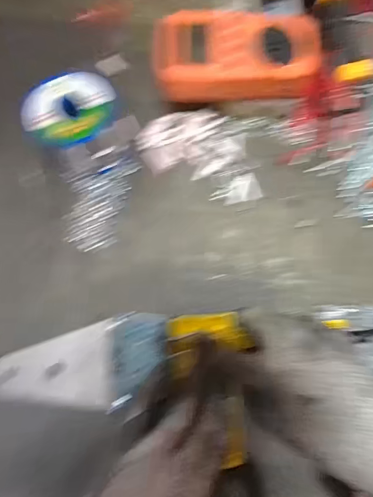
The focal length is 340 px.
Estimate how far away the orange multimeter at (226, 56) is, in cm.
29.7
